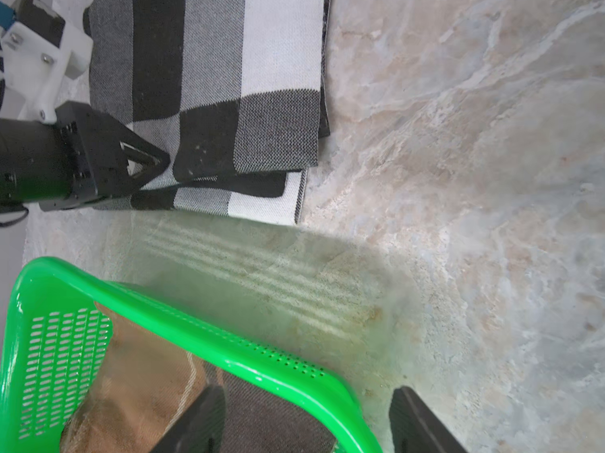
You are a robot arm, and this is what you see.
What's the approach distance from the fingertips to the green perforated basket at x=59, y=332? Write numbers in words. Sixteen centimetres.
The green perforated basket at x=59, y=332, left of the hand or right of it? Left.
